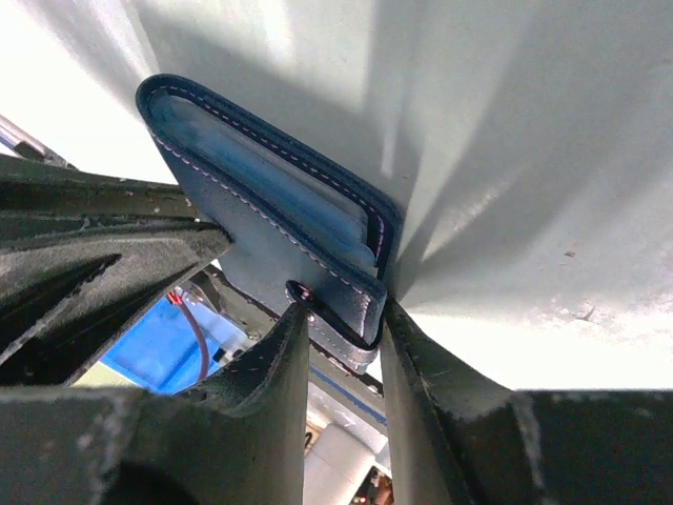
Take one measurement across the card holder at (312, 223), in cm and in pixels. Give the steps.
Physical size: about 7.0 cm
Edge pixels: (147, 126), (386, 295)
Size in pixels = sqrt((386 - 147)^2 + (295 - 126)^2) = 293 px
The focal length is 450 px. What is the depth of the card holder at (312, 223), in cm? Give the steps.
Distance = focal length * physical size / size in pixels = 450 * 7.0 / 293 = 10.8 cm
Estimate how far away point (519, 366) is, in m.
0.125
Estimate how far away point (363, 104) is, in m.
0.079
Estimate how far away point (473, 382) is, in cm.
8.0
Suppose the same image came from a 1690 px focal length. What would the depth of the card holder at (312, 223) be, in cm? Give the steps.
Distance = focal length * physical size / size in pixels = 1690 * 7.0 / 293 = 40.4 cm
